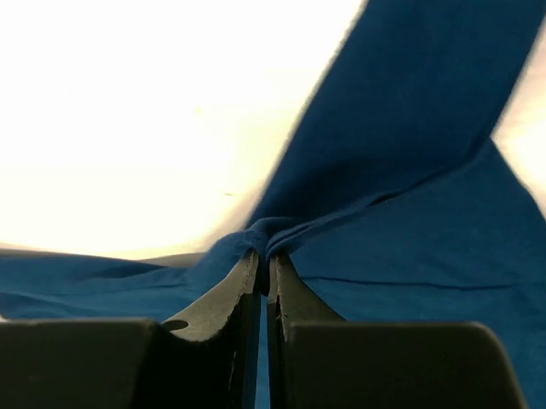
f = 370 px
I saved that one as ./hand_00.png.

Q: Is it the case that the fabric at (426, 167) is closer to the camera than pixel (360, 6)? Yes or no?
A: no
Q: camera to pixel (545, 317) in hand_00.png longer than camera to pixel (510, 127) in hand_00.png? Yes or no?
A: yes
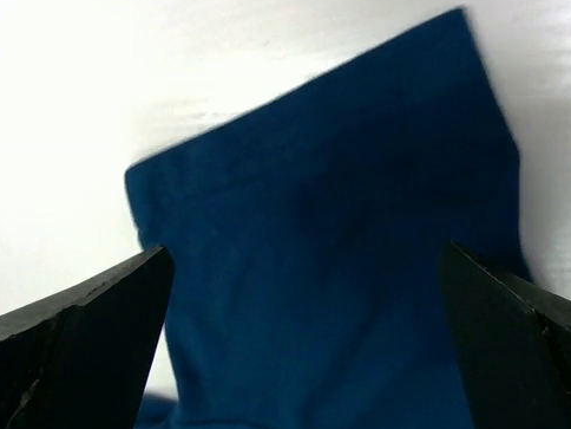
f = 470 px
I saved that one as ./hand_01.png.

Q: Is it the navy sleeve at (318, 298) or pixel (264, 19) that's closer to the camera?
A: I'd say pixel (264, 19).
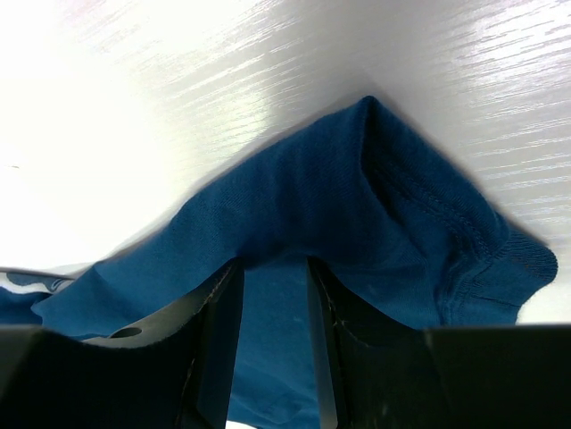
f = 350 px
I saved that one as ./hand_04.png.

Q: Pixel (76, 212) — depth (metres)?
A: Close to 0.174 meters.
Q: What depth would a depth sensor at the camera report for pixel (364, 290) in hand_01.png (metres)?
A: Maybe 0.188 meters.
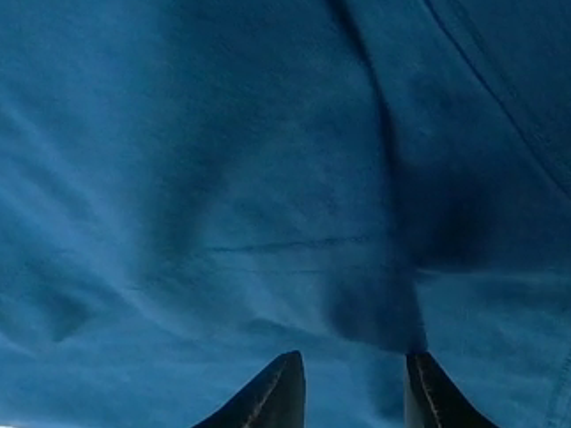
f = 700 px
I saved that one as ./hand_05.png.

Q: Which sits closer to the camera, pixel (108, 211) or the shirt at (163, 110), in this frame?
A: That's the shirt at (163, 110).
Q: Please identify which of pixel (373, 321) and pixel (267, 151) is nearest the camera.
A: It looks like pixel (267, 151) is nearer.
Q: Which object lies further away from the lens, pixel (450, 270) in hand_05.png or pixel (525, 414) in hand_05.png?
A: My answer is pixel (525, 414) in hand_05.png.
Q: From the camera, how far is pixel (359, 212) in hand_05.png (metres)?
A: 0.146 meters.
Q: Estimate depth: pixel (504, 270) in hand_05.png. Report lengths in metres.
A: Somewhere near 0.144 meters.
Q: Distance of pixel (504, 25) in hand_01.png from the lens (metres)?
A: Somewhere near 0.139 meters.
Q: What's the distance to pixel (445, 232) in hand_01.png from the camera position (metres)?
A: That's 0.168 meters.
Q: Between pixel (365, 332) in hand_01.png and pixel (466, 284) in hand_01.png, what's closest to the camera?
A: The closer one is pixel (466, 284) in hand_01.png.
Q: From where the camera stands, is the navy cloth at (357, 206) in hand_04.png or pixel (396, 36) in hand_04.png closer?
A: Pixel (396, 36) in hand_04.png.
